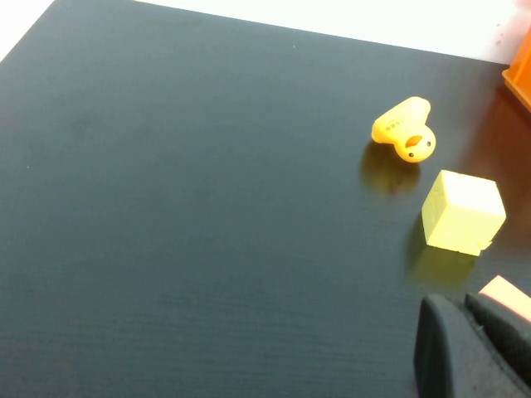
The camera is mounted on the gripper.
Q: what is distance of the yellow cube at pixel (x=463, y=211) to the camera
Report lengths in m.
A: I'd say 0.313 metres.
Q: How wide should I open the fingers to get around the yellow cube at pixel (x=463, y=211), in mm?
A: 54 millimetres wide.
